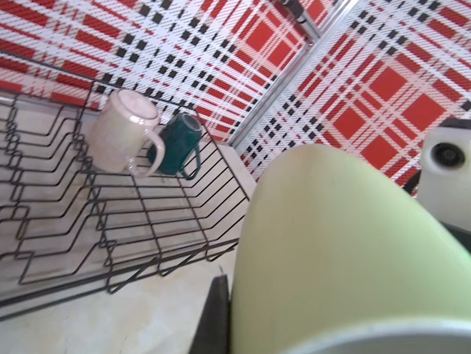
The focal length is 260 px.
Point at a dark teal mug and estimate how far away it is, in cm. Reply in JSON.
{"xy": [181, 135], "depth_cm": 51.5}
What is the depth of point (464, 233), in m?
0.193
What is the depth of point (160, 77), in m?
0.659
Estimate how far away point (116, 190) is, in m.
0.468
